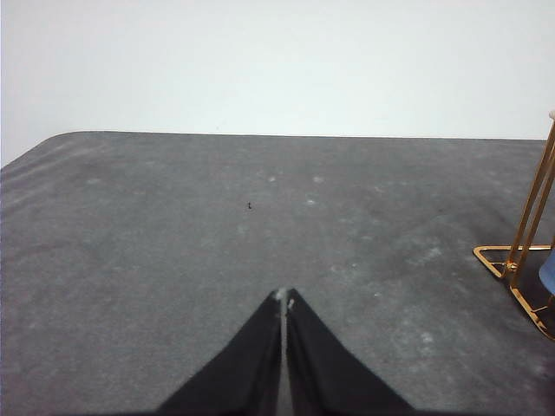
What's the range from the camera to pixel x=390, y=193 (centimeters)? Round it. 53
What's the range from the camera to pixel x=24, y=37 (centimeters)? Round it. 66
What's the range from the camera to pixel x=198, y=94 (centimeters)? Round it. 70
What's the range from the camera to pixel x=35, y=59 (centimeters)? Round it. 67
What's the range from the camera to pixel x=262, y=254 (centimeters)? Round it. 40
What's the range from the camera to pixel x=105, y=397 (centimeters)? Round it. 25
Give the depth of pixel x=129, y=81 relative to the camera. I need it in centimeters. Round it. 69
